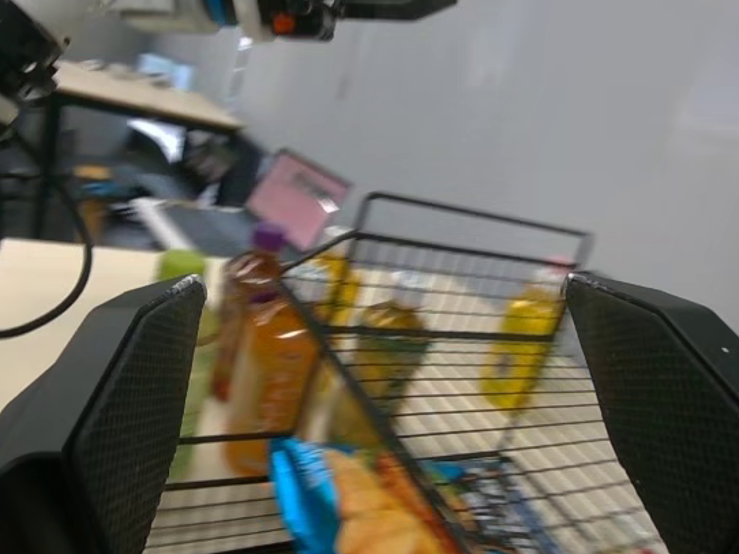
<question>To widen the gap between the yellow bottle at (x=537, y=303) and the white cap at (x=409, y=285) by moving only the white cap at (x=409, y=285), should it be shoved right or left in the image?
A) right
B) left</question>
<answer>B</answer>
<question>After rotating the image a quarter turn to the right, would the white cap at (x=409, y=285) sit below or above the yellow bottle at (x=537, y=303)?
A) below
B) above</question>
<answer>B</answer>
